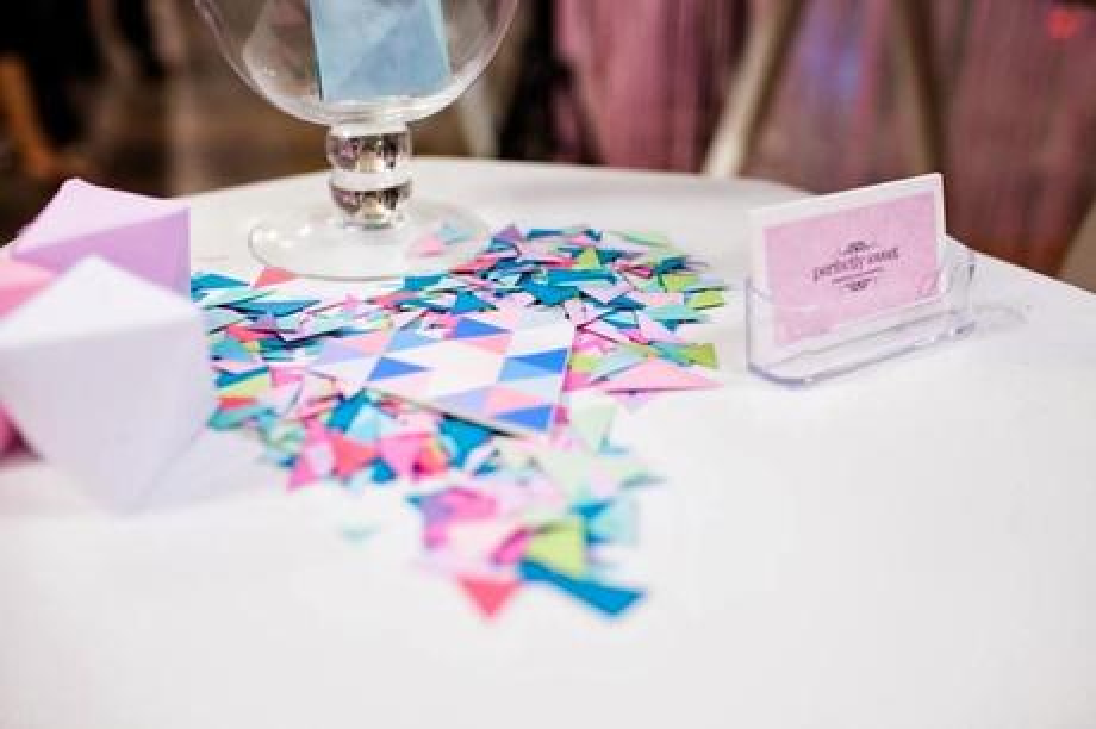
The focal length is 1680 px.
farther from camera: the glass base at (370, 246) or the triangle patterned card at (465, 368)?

the glass base

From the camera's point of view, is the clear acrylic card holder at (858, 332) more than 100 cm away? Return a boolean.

false

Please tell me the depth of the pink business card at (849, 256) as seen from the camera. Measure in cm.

~69.6 cm

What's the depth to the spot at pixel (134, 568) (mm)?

~585 mm

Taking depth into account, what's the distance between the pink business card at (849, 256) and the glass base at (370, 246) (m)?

~0.246 m

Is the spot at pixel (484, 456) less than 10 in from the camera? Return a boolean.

false

